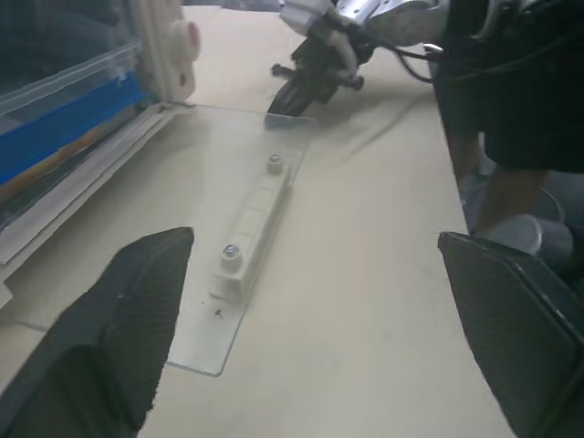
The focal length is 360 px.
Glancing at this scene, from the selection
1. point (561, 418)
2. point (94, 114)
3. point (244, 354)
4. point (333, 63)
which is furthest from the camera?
point (333, 63)

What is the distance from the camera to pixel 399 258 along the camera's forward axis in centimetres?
25.2

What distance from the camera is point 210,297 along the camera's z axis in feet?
0.73

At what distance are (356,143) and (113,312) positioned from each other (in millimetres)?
328

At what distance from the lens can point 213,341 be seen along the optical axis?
203 millimetres

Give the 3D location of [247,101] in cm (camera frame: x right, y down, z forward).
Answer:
(-5.3, -14.0, 42.4)

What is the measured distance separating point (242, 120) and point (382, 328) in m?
0.27

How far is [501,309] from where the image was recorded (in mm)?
72

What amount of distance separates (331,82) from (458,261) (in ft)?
1.09

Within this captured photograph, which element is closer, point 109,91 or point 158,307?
point 158,307

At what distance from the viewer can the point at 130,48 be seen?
31.2 centimetres

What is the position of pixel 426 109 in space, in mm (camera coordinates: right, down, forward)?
(155, -129, 413)

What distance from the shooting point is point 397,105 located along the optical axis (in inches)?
16.45

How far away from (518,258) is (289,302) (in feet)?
0.54

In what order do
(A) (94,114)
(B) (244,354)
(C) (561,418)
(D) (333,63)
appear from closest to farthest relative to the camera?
1. (C) (561,418)
2. (B) (244,354)
3. (A) (94,114)
4. (D) (333,63)

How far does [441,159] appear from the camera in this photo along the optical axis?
0.34m

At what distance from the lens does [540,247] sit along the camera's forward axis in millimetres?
437

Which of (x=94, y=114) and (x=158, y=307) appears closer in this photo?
(x=158, y=307)

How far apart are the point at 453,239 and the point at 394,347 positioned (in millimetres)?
127

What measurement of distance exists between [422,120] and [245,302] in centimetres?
29.1

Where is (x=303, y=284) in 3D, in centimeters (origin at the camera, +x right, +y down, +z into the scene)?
(0.7, 4.1, 23.3)

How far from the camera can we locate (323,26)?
1.101 feet

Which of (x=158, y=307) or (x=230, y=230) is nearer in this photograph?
(x=158, y=307)
